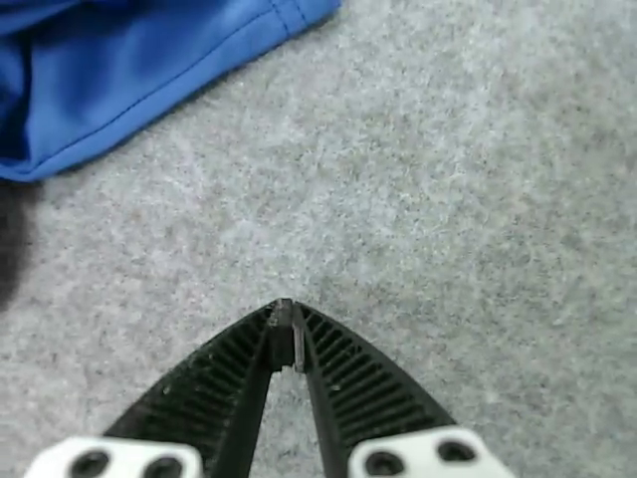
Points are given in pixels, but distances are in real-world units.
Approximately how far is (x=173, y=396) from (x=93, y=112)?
0.302ft

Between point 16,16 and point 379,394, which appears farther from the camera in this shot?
point 16,16

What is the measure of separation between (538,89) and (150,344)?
143mm

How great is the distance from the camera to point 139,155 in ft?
0.469

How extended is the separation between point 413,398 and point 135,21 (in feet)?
0.425

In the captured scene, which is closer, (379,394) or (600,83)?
(379,394)

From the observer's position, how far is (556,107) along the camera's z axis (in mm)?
138

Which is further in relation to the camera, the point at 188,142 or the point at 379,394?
the point at 188,142

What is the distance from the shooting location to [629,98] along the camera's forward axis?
138mm

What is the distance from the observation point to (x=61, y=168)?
137 mm

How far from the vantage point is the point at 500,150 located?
13.9cm

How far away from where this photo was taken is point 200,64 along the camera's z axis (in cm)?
13.7

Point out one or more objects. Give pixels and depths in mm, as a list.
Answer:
- blue shirt [128,70]: 138 mm

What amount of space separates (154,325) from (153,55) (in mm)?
82

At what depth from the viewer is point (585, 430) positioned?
5.40 inches

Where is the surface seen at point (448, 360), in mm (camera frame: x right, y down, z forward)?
(43, 38, 138)

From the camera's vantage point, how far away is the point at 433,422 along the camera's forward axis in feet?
0.275

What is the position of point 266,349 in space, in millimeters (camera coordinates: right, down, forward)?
(-11, 29, 114)
